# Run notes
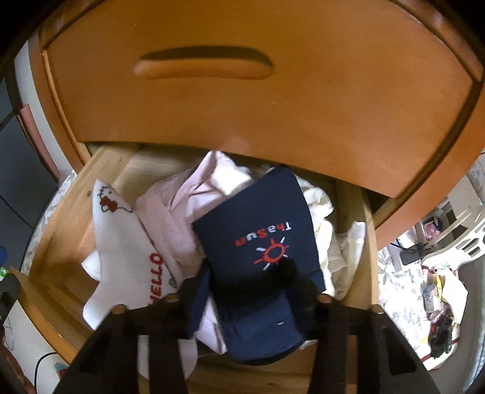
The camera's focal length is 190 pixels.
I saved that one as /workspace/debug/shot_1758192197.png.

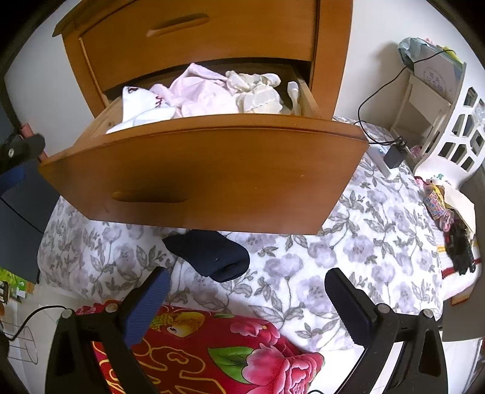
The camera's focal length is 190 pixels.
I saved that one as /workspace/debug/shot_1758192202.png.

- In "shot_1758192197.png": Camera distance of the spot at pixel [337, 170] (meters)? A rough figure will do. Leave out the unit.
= 0.14
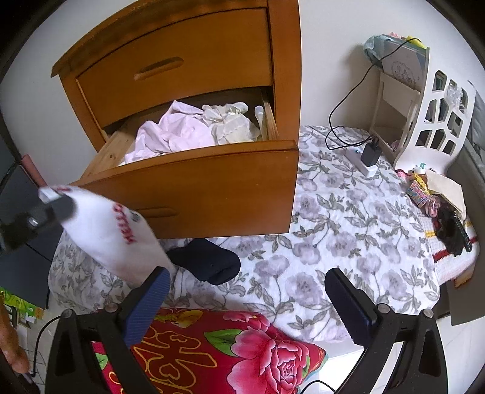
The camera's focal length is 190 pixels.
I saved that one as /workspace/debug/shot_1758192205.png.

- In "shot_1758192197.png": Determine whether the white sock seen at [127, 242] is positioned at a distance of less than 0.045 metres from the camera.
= No
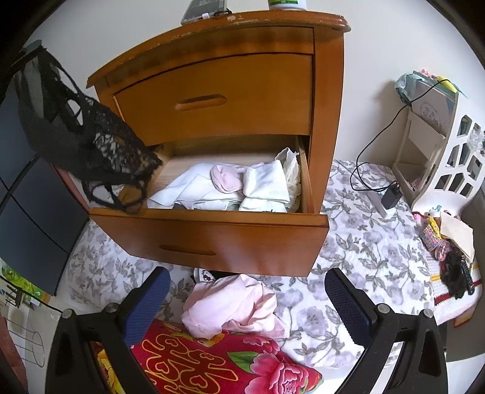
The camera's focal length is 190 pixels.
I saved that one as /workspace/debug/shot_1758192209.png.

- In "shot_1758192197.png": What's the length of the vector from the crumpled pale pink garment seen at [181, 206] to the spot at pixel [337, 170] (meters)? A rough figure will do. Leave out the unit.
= 0.13
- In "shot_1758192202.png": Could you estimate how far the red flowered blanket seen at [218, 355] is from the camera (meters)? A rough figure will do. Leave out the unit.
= 0.14
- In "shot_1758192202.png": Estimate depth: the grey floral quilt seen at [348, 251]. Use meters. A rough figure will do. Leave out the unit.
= 0.32
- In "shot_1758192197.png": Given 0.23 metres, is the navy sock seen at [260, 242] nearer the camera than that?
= Yes
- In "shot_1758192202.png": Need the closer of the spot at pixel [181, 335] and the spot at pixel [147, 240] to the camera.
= spot at pixel [181, 335]
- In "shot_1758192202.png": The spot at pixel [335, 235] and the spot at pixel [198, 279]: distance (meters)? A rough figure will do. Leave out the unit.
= 0.28
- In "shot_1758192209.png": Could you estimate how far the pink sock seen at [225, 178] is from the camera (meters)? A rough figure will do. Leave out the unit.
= 0.32
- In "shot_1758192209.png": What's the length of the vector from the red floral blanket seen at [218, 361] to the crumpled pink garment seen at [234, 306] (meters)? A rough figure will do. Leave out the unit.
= 0.13
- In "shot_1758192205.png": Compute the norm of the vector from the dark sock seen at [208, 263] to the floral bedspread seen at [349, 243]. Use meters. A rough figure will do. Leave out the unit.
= 0.30
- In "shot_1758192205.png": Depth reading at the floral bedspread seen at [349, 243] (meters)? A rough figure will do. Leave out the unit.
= 0.37
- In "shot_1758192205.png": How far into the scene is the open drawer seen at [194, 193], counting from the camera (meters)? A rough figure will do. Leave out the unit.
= 0.20
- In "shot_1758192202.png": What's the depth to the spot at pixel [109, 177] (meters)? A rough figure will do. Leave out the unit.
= 0.15
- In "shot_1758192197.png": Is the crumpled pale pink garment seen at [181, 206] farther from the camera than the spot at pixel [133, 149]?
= No
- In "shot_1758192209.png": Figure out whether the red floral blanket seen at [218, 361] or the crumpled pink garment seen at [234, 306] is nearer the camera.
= red floral blanket
